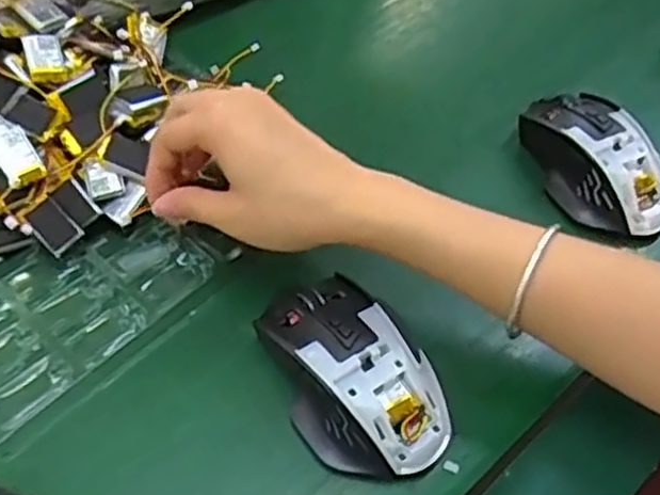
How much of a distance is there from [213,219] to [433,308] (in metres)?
0.139

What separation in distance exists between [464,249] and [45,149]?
246mm

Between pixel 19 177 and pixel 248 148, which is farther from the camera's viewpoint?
pixel 19 177

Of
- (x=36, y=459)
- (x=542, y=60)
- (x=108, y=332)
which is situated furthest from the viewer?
(x=542, y=60)

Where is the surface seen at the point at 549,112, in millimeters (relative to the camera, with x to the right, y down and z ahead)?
(143, -88, 501)

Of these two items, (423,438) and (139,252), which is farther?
(139,252)

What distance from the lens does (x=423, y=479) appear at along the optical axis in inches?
14.62

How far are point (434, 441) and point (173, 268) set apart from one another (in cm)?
17.6

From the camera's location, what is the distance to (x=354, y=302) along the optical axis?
39.9 cm

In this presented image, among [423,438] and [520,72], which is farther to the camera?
[520,72]

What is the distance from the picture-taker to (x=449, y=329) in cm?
44.1

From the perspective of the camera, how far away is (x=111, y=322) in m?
0.412

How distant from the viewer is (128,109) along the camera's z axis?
44.9 cm

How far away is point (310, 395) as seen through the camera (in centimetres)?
37.3

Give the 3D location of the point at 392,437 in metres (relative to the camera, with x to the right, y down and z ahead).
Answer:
(0.030, 0.091, 0.359)

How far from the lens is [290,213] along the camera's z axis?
0.374m

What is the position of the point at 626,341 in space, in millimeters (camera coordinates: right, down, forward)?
(131, 42, 334)

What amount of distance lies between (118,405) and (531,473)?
8.27 inches

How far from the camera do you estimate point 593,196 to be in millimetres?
470

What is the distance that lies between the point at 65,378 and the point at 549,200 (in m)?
0.310

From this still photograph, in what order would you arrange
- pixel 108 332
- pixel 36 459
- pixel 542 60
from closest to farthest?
pixel 36 459, pixel 108 332, pixel 542 60

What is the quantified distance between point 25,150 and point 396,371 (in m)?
0.235

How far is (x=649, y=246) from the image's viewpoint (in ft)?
1.553
